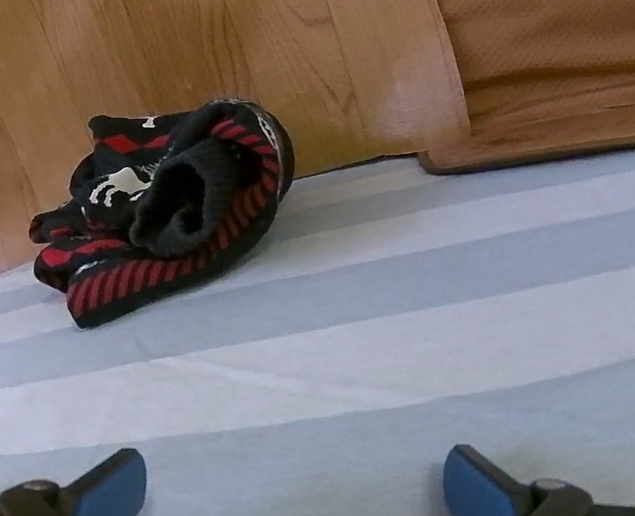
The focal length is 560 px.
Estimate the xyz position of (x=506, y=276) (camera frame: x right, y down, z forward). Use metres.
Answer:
(0.086, 0.006, 0.247)

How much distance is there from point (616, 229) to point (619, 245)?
0.052 ft

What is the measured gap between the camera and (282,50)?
0.366 m

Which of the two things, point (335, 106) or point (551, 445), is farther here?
point (335, 106)

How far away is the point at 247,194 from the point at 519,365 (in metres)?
0.172

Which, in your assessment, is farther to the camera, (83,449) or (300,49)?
(300,49)

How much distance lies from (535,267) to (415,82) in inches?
6.87

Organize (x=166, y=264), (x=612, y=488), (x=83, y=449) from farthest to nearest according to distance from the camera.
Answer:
(x=166, y=264), (x=83, y=449), (x=612, y=488)

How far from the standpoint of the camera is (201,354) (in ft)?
0.844

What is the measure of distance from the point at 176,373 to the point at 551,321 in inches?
6.54

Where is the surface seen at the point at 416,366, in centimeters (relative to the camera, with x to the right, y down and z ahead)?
(3.8, 4.0, 20.7)

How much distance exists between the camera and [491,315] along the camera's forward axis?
0.224m

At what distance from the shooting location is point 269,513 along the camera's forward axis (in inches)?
6.29

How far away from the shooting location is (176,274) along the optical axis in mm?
308

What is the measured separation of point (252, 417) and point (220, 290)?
118mm

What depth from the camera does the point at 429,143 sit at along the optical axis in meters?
0.386

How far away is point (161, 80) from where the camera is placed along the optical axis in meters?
0.380

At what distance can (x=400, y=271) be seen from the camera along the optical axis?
10.82 inches

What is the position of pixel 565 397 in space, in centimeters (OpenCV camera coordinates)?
(8.3, 4.4, 16.9)

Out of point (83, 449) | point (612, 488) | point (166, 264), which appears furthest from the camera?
point (166, 264)

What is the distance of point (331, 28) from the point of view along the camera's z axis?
356mm

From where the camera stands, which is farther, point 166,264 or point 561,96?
point 561,96

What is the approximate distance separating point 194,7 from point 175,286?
0.196m
